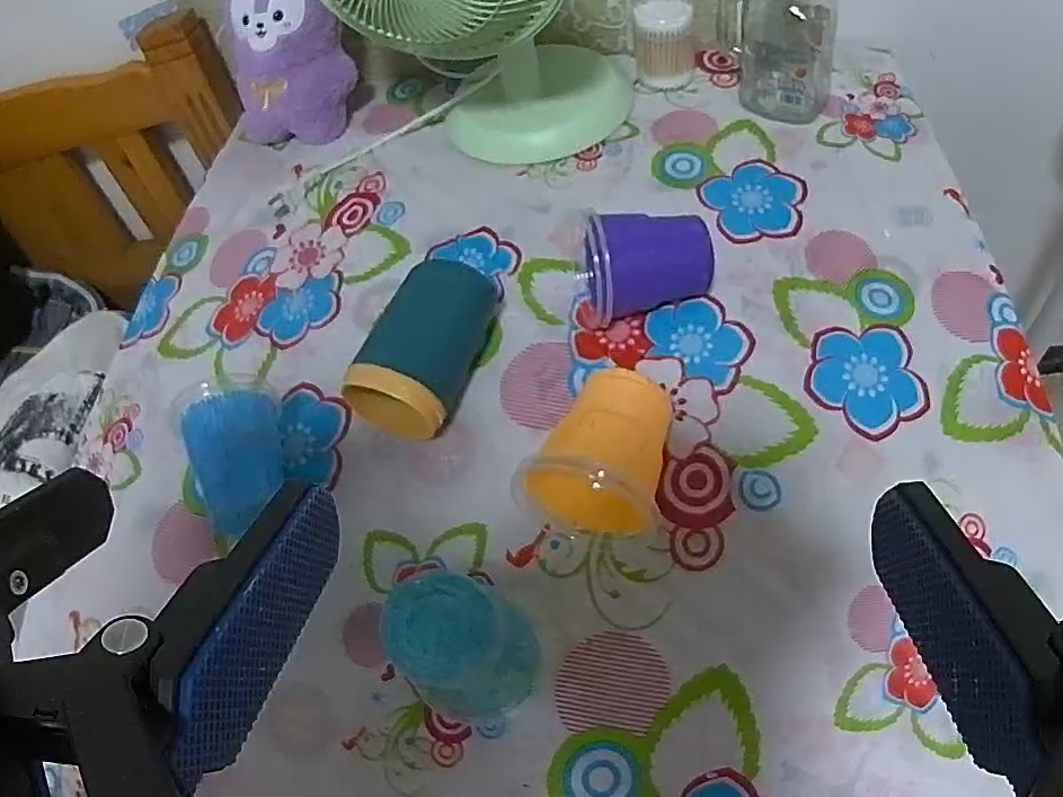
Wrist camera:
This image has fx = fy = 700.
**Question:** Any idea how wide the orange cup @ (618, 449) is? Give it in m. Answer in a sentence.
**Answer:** The physical width of the orange cup @ (618, 449) comes out to 0.059 m.

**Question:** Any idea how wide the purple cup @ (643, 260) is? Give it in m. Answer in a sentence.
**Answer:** The physical width of the purple cup @ (643, 260) comes out to 0.058 m.

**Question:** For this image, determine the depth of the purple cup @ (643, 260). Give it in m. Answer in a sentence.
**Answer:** The estimated depth of the purple cup @ (643, 260) from the camera is 0.420 m.

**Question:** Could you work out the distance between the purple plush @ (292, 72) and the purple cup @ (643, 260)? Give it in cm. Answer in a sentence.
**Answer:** Taking depth into account, the purple plush @ (292, 72) and the purple cup @ (643, 260) are 40.6 cm apart.

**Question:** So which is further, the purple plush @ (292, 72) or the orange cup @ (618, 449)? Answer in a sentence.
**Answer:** Between the orange cup @ (618, 449) and the purple plush @ (292, 72), the one that lies farther from the camera is the purple plush.

